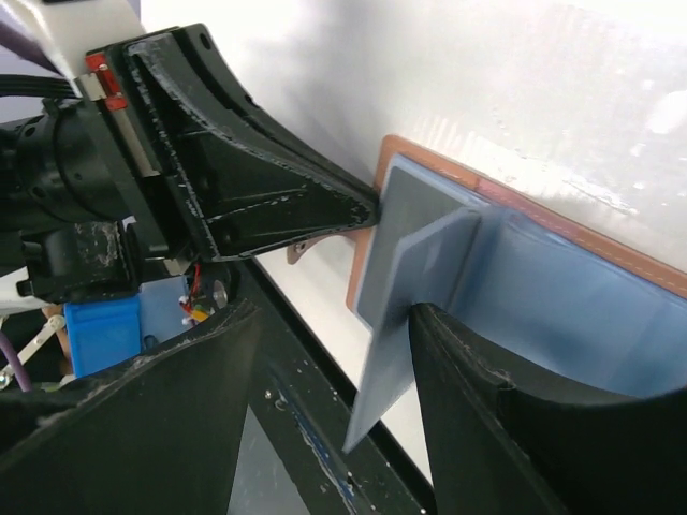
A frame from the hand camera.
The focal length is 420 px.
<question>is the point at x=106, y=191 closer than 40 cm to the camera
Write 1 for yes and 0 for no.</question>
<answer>1</answer>
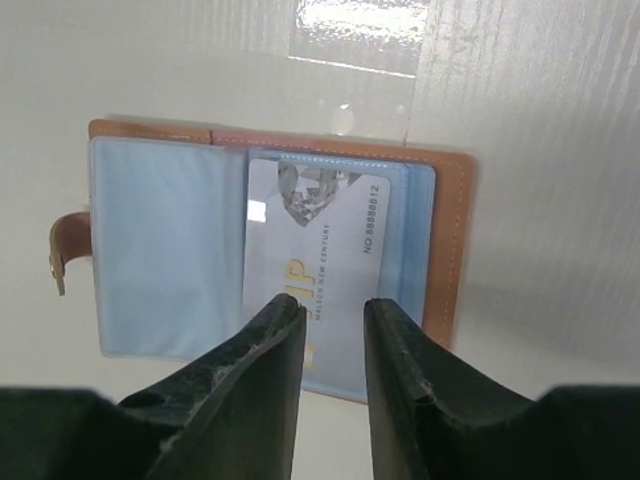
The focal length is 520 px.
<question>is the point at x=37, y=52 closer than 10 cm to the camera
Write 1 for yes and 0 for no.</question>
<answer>0</answer>
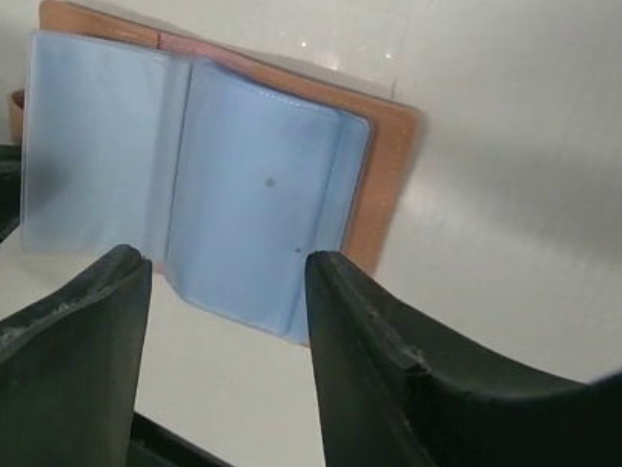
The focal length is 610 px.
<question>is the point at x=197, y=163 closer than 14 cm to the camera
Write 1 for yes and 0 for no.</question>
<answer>0</answer>
